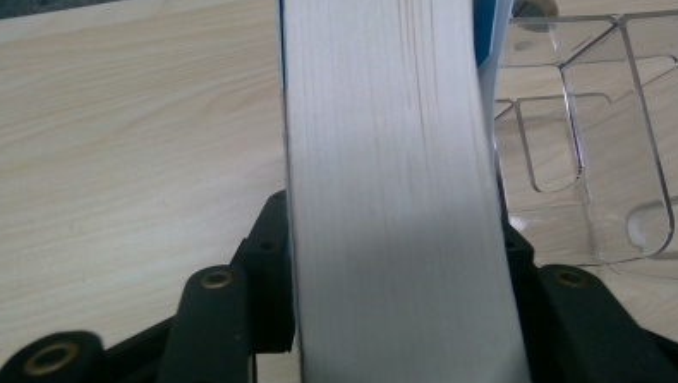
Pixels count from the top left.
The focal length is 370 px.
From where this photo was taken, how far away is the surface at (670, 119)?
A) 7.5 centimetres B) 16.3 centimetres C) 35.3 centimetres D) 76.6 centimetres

C)

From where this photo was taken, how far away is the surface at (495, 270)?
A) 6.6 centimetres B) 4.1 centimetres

A)

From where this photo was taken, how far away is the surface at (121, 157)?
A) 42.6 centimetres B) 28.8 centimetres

B)

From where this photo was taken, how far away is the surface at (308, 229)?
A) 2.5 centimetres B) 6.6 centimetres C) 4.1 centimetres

B)

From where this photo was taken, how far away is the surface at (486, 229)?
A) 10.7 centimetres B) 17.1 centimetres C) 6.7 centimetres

C)

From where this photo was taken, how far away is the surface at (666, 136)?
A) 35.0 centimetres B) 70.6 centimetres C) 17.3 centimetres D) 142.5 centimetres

A)

